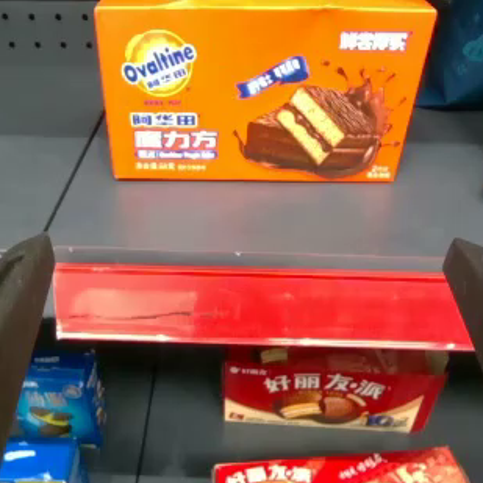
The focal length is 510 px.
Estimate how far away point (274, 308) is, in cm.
27.4
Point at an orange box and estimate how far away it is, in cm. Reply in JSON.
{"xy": [261, 78], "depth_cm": 29.2}
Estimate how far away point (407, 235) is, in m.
0.290
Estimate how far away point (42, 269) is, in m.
0.116
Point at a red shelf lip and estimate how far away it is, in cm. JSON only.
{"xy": [136, 302], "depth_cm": 27.3}
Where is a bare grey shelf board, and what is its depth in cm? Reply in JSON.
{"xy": [158, 222], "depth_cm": 29.2}
